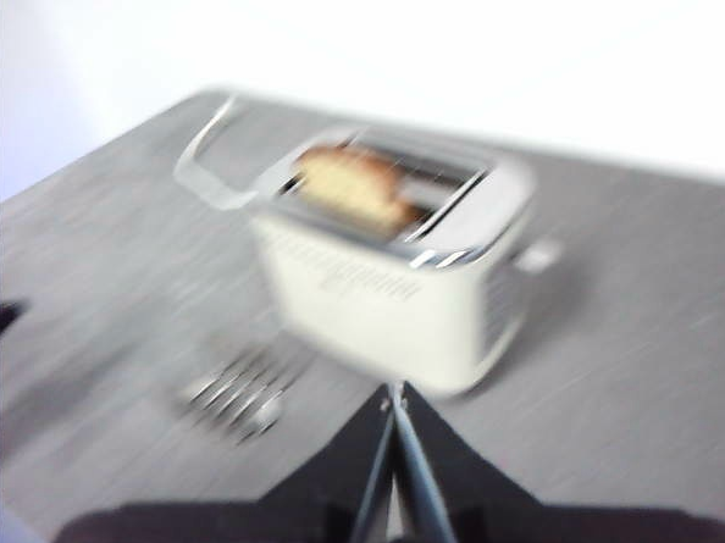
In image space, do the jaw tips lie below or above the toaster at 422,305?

below

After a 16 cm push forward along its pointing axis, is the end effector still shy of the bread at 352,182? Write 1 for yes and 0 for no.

1

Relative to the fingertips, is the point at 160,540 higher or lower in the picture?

lower

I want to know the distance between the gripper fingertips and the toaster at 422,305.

32.3 cm

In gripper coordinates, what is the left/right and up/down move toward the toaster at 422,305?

right: 2.2 cm, then down: 10.0 cm

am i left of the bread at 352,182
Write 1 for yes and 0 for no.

0

